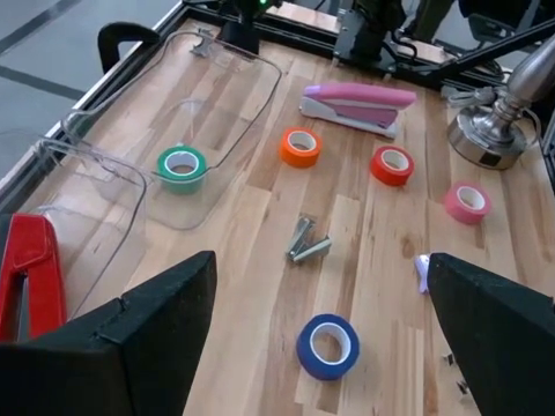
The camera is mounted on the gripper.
Query: Tell me whether the green tape roll has to head closer to the camera or farther from the camera to reach the red stapler.
[1] farther
[2] closer
Result: 2
Query: To get to the red stapler in this view, which way must the green tape roll slide, left or right?
[1] right
[2] left
Result: 2
Query: in the photo, does the green tape roll have to go down or up to get to the red stapler?
[1] down
[2] up
Result: 1
